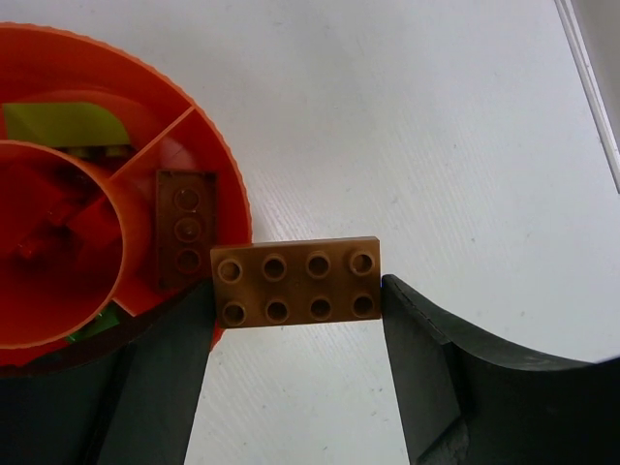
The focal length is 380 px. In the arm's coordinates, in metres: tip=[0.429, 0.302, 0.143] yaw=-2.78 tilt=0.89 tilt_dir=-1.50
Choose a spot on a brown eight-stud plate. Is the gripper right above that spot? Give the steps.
Brown eight-stud plate: pixel (295, 286)
Spot straight below the gripper: (298, 284)
Offset right in the picture ≈ -0.003 m
Offset up in the picture ≈ 0.001 m
Picture right, in the arm's axes = (cos(yaw), sin(yaw)) = (cos(-2.78), sin(-2.78)) = (-0.935, -0.354)
Picture up, in the arm's axes = (-sin(yaw), cos(yaw)) = (0.354, -0.935)
Move = offset right × picture right + offset up × picture up = -0.003 × (-0.935, -0.354) + 0.001 × (0.354, -0.935) = (0.003, 0.000) m
New position = tip + move = (0.429, 0.302) + (0.003, 0.000) = (0.432, 0.302) m
Distance to move = √(0.003² + 0.000²) = 0.003 m
Lined up (within 0.02 m)? 0.003 < 0.02, so yes
